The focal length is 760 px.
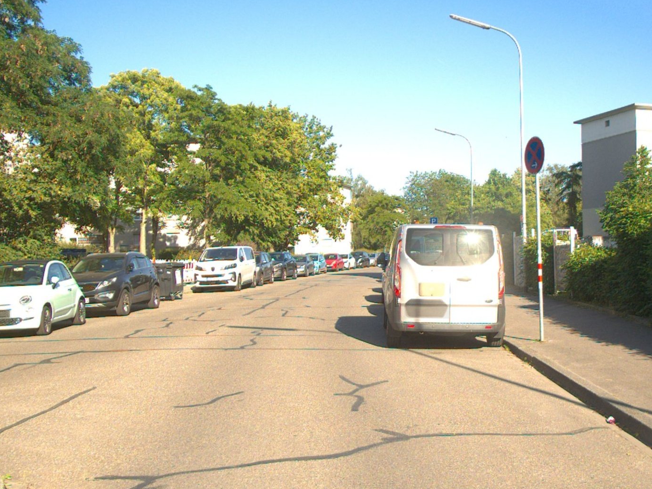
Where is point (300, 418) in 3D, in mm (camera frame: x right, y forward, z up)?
(-237, 7262, -1568)

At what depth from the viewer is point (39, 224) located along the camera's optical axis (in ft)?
85.5

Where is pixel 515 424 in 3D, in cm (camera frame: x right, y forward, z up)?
(171, 680, -155)

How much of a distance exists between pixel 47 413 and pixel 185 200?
161 ft

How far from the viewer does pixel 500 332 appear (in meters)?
12.5

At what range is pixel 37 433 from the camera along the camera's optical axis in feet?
22.3

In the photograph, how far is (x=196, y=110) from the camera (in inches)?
2137

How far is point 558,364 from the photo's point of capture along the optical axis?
9649 millimetres

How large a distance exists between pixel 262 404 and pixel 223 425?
917mm

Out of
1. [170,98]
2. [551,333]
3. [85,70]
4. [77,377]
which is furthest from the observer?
[170,98]

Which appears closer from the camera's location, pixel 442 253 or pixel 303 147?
pixel 442 253

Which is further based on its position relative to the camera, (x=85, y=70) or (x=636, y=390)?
(x=85, y=70)

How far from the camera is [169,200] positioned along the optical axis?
203 ft

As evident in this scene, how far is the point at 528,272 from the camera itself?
24.4 m

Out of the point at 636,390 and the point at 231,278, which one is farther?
the point at 231,278

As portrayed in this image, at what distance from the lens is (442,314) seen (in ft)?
39.2

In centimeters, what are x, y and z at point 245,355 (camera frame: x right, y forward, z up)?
(-121, 1160, -160)

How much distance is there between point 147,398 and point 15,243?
748 inches

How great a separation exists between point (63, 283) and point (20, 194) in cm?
765

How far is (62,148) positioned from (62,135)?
1954mm

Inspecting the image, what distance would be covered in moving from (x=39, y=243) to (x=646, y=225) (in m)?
19.0

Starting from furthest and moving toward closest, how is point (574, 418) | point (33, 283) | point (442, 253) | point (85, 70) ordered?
1. point (85, 70)
2. point (33, 283)
3. point (442, 253)
4. point (574, 418)

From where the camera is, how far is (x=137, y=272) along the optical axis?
71.6 feet
